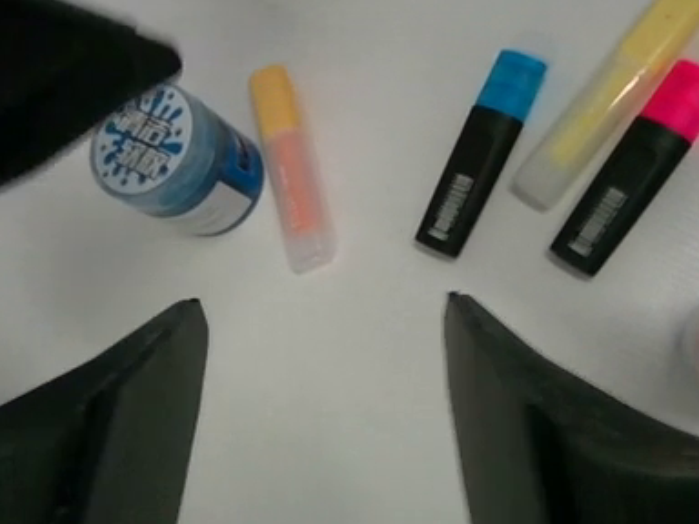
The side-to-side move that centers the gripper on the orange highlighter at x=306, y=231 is 16 millimeters left.
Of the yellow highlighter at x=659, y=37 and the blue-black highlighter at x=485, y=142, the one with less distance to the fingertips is the blue-black highlighter.
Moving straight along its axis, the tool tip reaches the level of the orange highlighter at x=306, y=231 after 152 millimeters.
